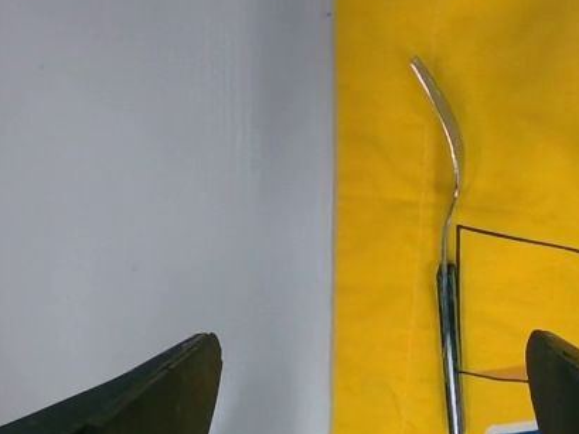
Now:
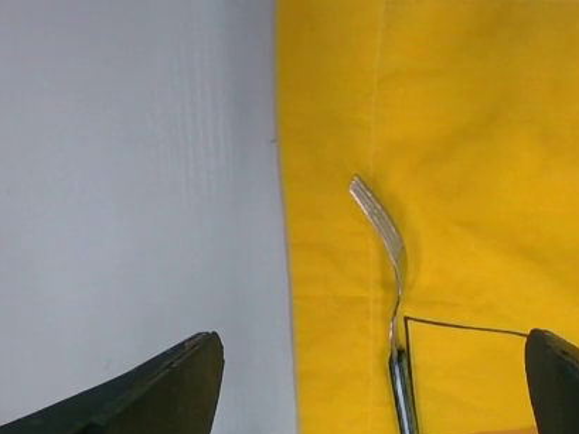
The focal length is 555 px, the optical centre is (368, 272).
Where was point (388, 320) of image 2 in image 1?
[439, 228]
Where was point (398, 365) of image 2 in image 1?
[446, 282]
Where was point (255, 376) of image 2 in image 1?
[290, 289]
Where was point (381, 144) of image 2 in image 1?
[446, 20]
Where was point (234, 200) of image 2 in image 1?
[281, 82]
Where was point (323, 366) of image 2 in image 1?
[364, 280]
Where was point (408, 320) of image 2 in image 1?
[461, 229]
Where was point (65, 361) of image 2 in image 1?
[92, 264]
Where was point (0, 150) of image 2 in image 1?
[36, 18]
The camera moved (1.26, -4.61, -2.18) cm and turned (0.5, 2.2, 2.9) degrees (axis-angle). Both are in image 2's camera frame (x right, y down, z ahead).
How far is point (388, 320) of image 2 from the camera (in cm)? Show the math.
In image 1: (439, 228)
Lens distortion: small
With the camera's turn undone = (439, 228) rotated by (-0.5, -2.2, -2.9) degrees = (415, 230)
Parallax in y = 230 − 320 = -90 px
Pixels from centre = 230 − 272 = -42 px
Depth = (focal length × move down − pixels from centre × move ahead) ÷ parallax = (555 × (-4.61) − (-42) × (-2.18)) ÷ (-90) = (-2558.55 − 91.56) ÷ (-90) = -2650.11 ÷ (-90) = 29.4 cm
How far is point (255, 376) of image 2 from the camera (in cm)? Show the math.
In image 1: (290, 289)
Lens distortion: small
With the camera's turn undone = (290, 289) rotated by (-0.5, -2.2, -2.9) degrees = (269, 298)
Parallax in y = 298 − 376 = -78 px
Pixels from centre = 298 − 272 = 26 px
Depth = (focal length × move down − pixels from centre × move ahead) ÷ parallax = (555 × (-4.61) − 26 × (-2.18)) ÷ (-78) = (-2558.55 − (-56.68)) ÷ (-78) = -2501.87 ÷ (-78) = 32.1 cm
